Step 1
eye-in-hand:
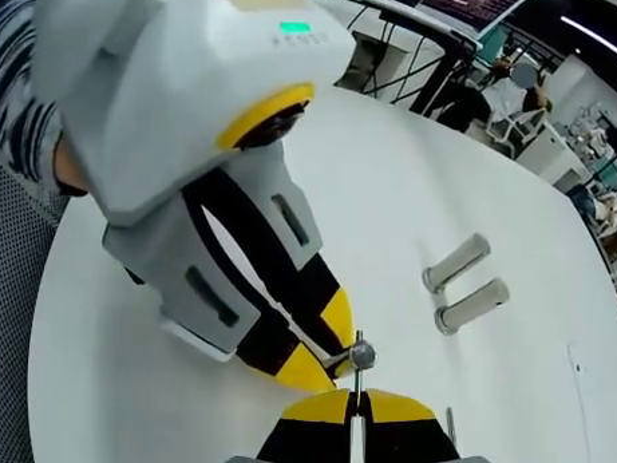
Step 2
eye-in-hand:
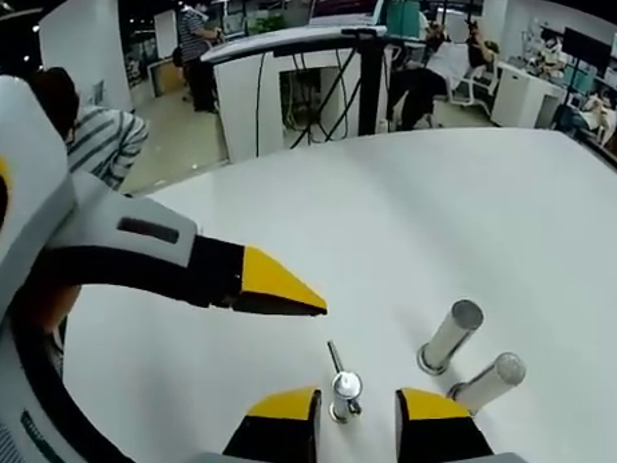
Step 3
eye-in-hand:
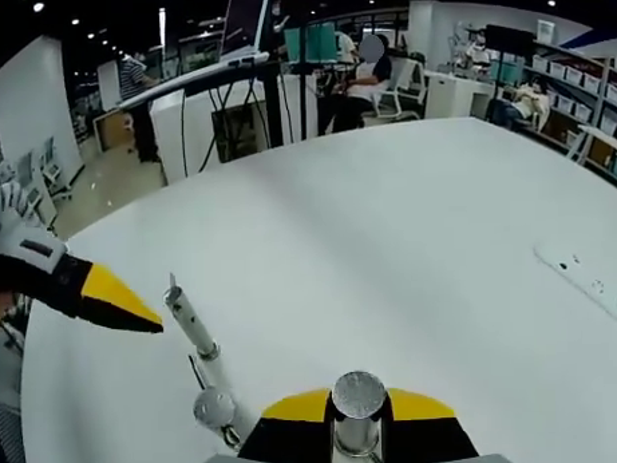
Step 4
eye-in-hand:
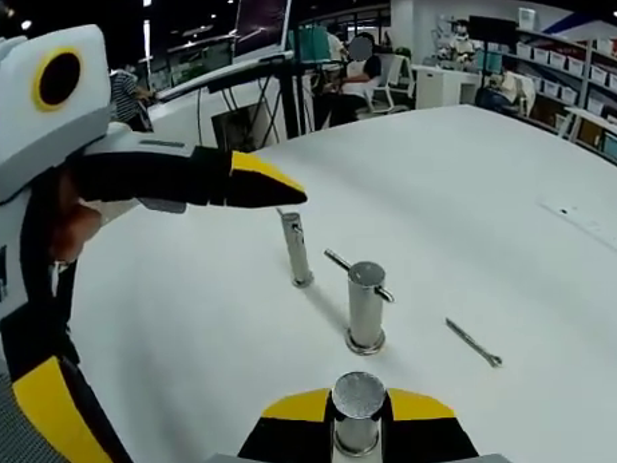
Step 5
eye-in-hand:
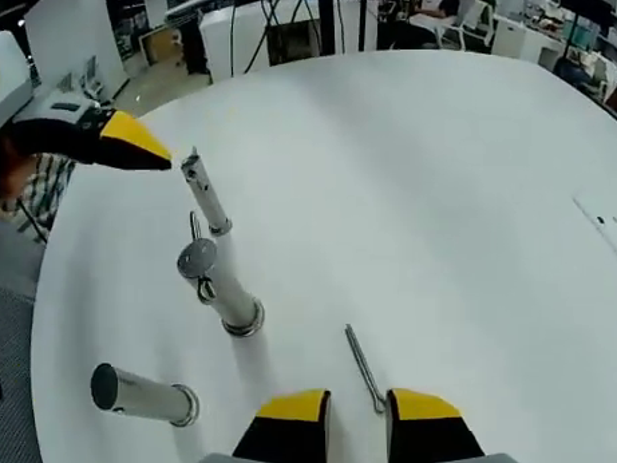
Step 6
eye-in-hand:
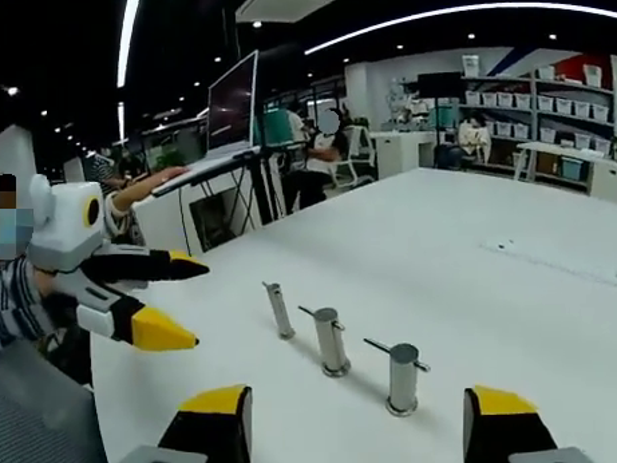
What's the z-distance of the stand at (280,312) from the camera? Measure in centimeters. 28.3
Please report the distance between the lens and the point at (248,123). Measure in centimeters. 62.3
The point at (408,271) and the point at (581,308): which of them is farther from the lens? point at (408,271)
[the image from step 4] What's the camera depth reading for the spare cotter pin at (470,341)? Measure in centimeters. 16.3
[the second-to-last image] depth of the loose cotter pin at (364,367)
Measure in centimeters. 13.5
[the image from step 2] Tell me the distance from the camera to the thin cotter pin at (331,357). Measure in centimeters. 18.3
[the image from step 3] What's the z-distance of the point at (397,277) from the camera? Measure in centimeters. 23.7
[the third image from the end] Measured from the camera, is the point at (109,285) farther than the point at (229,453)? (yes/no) yes
